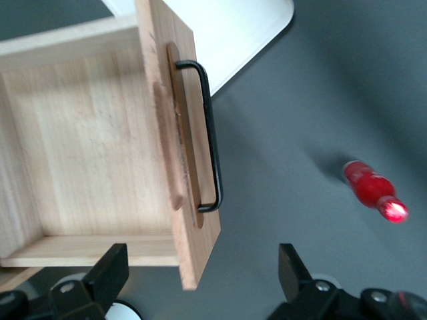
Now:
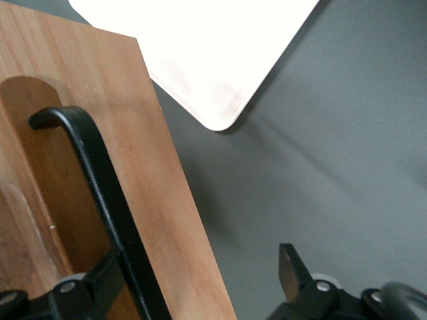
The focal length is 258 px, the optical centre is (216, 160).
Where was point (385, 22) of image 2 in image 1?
[303, 62]
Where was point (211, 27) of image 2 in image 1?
[203, 33]
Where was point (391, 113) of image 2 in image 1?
[298, 113]
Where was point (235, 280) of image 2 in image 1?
hidden
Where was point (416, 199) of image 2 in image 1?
[303, 165]
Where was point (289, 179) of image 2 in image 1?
[235, 145]
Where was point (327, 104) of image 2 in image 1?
[266, 101]
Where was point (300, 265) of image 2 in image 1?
on the gripper
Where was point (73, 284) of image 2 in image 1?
on the gripper
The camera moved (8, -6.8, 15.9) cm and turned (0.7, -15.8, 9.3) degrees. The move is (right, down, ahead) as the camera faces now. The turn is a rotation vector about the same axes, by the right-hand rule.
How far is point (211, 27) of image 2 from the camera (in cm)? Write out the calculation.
Match in image 1: (203, 33)
Lens distortion: small
Corrected for the turn = (203, 33) rotated by (-0.7, 15.8, -9.3) degrees = (254, 33)
Parallax in x = 254 - 211 = 43 px
Pixels from centre = 254 - 216 = 38 px
Depth = (focal length * move right - pixels from centre * move ahead) / parallax = (258 * 8 - 38 * 15.9) / 43 = (2064 - 604.2) / 43 = 1459.8 / 43 = 33.9 cm
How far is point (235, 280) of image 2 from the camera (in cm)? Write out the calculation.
Match in image 1: hidden, so can't triangulate
Depth by eye ≈ 43.7 cm
